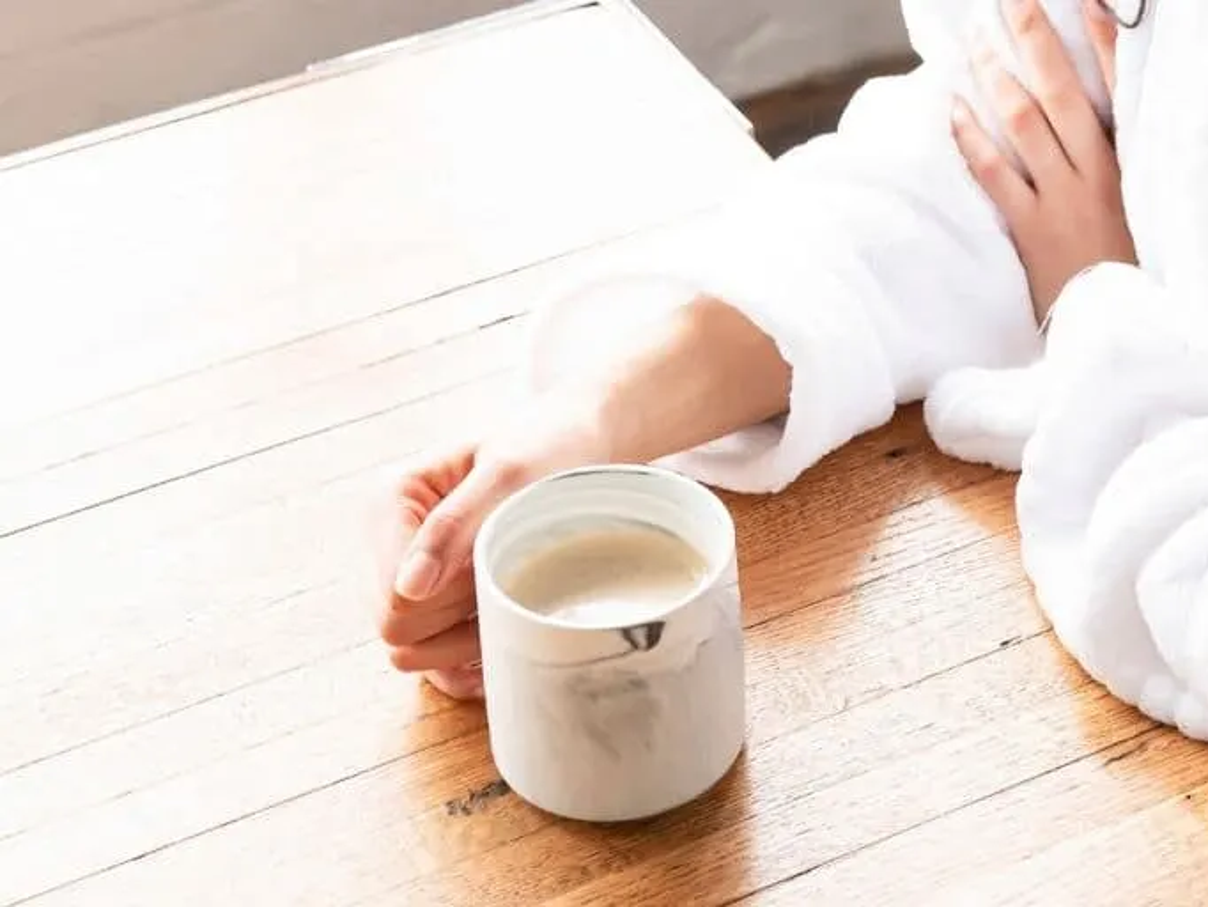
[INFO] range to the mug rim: 94.3 centimetres
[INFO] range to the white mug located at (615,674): 89.3 centimetres
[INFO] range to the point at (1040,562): 101.4 centimetres
